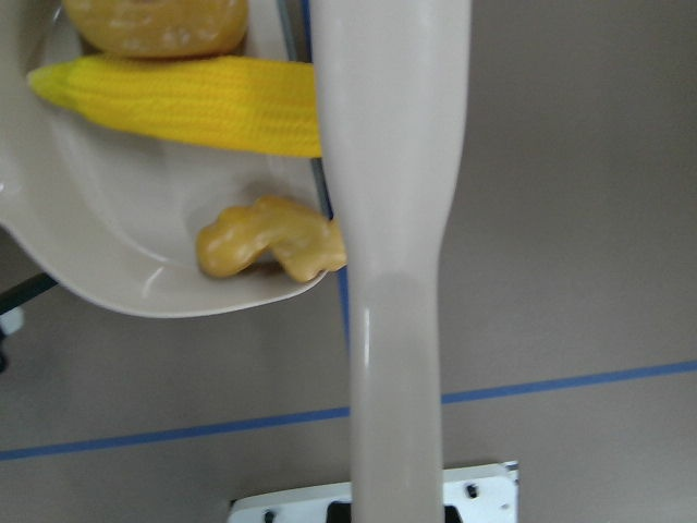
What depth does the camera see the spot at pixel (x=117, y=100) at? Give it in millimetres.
269 mm
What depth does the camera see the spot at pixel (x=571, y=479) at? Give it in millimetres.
462 mm
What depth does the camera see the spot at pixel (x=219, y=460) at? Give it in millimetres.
437 mm
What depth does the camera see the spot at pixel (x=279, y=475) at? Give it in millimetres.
447 mm
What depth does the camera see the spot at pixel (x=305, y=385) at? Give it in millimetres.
407 mm
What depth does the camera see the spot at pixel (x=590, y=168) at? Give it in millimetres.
339 mm
